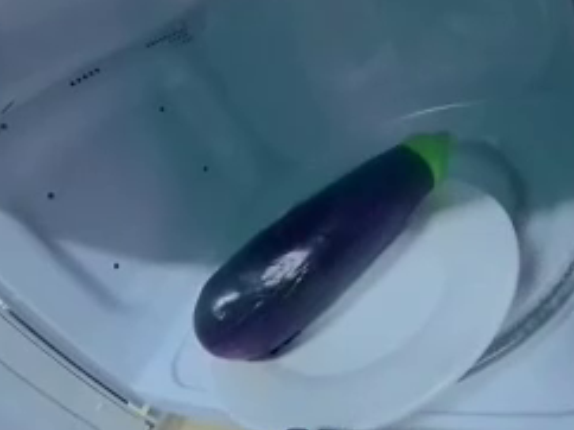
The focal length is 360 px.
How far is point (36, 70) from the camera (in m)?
0.167
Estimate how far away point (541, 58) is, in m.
0.213
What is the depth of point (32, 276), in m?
0.177
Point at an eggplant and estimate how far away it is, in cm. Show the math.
Pixel: (311, 257)
Edge pixels: (293, 209), (360, 276)
Apparent size = sqrt((360 - 293)^2 + (276 - 209)^2) = 95 px
Physical size ≈ 4.3 cm
Depth = focal length * physical size / apparent size = 360 * 4.3 / 95 = 16.3 cm
